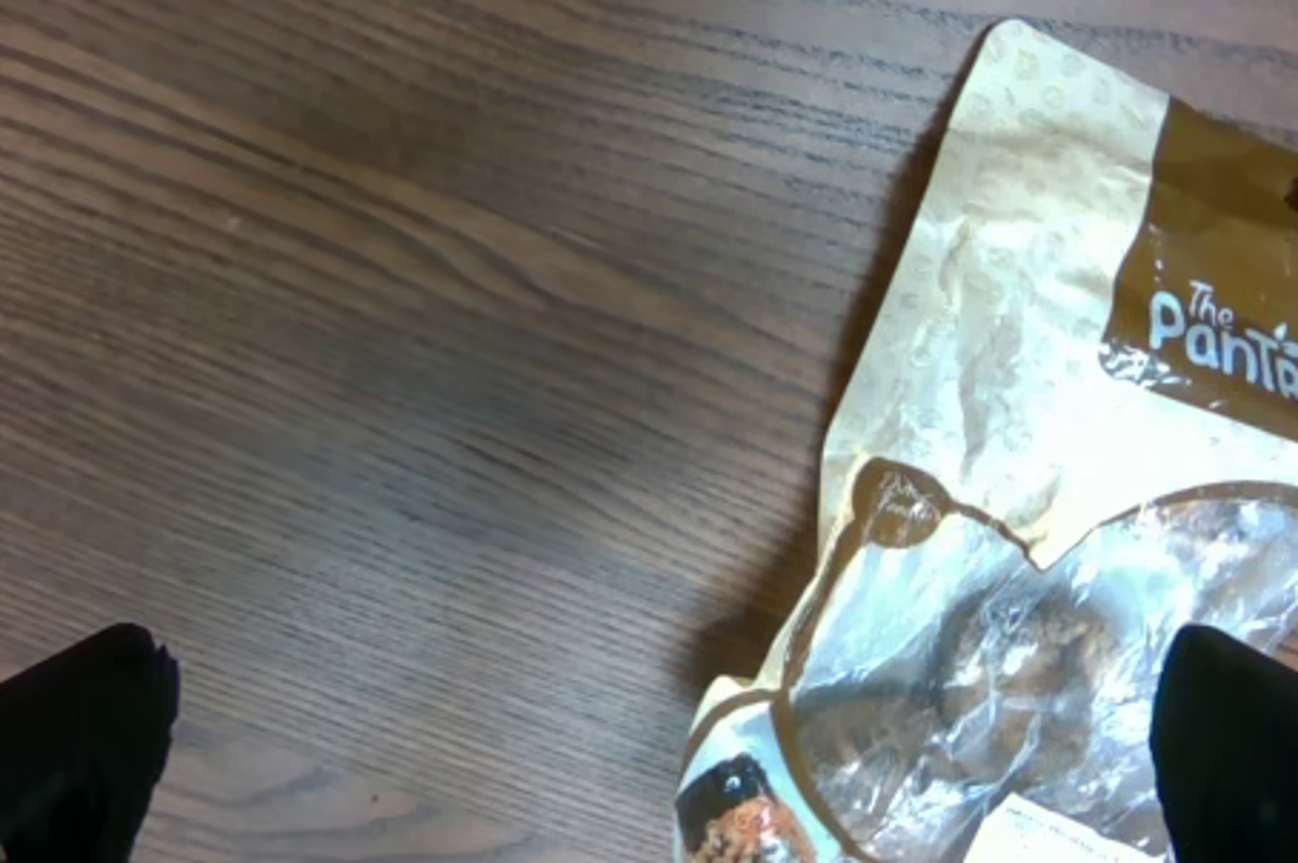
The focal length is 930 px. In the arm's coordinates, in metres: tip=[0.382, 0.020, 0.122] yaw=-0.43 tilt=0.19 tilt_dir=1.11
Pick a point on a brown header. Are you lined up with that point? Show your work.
Brown header: at (1267, 290)
Where the gripper would land: (641, 354)
Error right in the picture ≈ 0.133 m
Error up in the picture ≈ 0.020 m
Picture right, in the arm's axes = (cos(yaw), sin(yaw)) = (cos(-0.43), sin(-0.43)) = (0.909, -0.417)
Picture up, in the arm's axes = (-sin(yaw), cos(yaw)) = (0.417, 0.909)
Move = error right × picture right + error up × picture up = 0.133 × (0.909, -0.417) + 0.020 × (0.417, 0.909) = (0.129, -0.037) m
New position = tip + move = (0.382, 0.020) + (0.129, -0.037) = (0.511, -0.017) m
Length of the move = √(0.129² + (-0.037)²) = 0.134 m
Lined up (within 0.02 m)? 0.134 ≥ 0.02, so no
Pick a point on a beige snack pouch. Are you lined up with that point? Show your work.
Beige snack pouch: at (1205, 352)
Where the gripper would land: (641, 354)
Error right in the picture ≈ 0.117 m
Error up in the picture ≈ 0.008 m
Picture right, in the arm's axes = (cos(yaw), sin(yaw)) = (cos(-0.43), sin(-0.43)) = (0.909, -0.417)
Picture up, in the arm's axes = (-sin(yaw), cos(yaw)) = (0.417, 0.909)
Move = error right × picture right + error up × picture up = 0.117 × (0.909, -0.417) + 0.008 × (0.417, 0.909) = (0.110, -0.042) m
New position = tip + move = (0.382, 0.020) + (0.110, -0.042) = (0.492, -0.022) m
Length of the move = √(0.110² + (-0.042)²) = 0.118 m
Lined up (within 0.02 m)? 0.118 ≥ 0.02, so no
